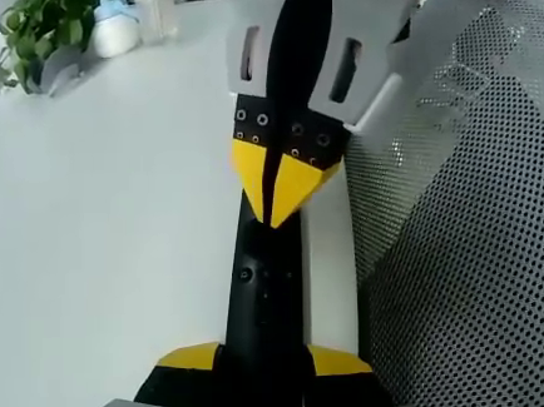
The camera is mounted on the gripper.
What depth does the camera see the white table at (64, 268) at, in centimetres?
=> Roughly 14.6 centimetres.
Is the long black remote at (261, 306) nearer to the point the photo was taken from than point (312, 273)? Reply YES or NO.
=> YES.
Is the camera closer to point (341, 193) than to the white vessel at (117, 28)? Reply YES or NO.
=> YES.
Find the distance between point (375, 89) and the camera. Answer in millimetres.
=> Depth: 91 millimetres.
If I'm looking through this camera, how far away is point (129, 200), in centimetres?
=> It's about 18.5 centimetres away.
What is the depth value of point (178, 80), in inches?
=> 12.5 inches or so.
